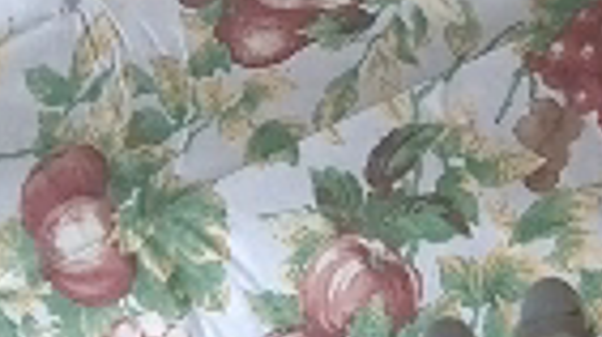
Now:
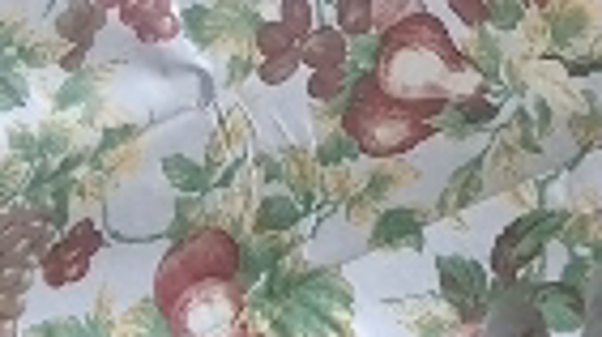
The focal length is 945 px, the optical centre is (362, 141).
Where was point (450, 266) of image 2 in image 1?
[326, 180]
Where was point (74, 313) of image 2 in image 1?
out of view
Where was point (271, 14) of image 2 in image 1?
out of view
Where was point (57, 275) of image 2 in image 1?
out of view
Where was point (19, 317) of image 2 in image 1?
out of view
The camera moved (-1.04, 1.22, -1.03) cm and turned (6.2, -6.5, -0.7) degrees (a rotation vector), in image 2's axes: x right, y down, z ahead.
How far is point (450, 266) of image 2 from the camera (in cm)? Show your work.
In image 1: (326, 180)
Lens distortion: small, but non-square pixels can throw off triangulation
Depth by eye ~ 52.4 cm
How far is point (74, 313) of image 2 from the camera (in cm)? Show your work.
In image 1: out of view, so can't triangulate
Depth by eye ~ 58.0 cm
